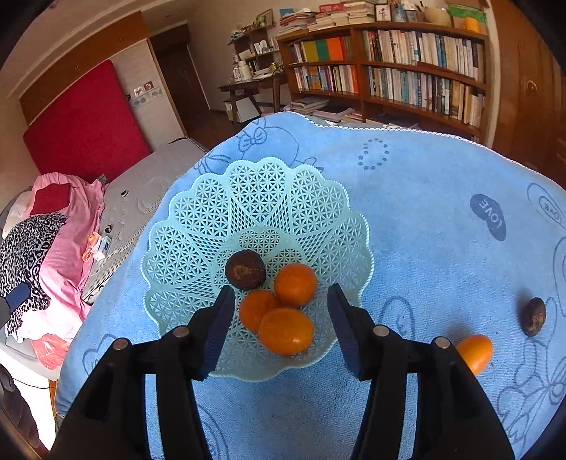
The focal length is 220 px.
Depth estimate for the point at (362,305), please. Give it in centimeters. 18.1 centimeters.
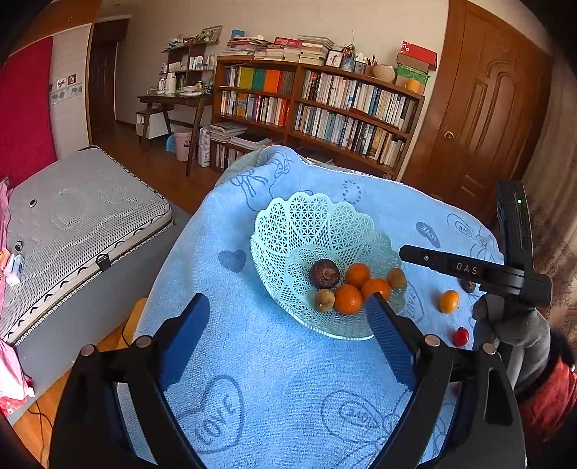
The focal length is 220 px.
Depth estimate for the point at (167,189), please. Give it in centimeters. 173.6 centimeters.
